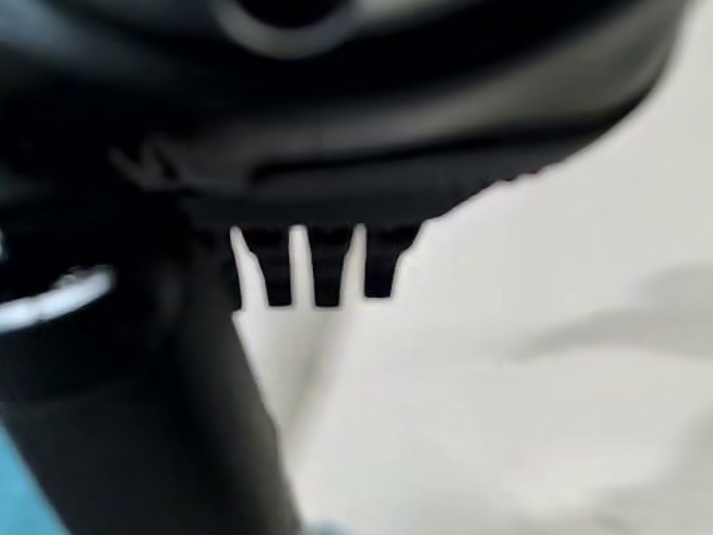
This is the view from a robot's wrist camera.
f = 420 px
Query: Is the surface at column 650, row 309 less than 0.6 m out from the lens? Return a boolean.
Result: True
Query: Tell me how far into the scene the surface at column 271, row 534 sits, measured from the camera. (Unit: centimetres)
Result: 6.9 cm.
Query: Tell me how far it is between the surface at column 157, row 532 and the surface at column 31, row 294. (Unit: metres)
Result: 0.040 m.
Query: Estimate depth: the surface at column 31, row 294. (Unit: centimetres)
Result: 5.2 cm.
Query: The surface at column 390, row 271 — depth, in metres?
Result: 0.129 m.
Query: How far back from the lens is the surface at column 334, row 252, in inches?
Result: 4.7 in.
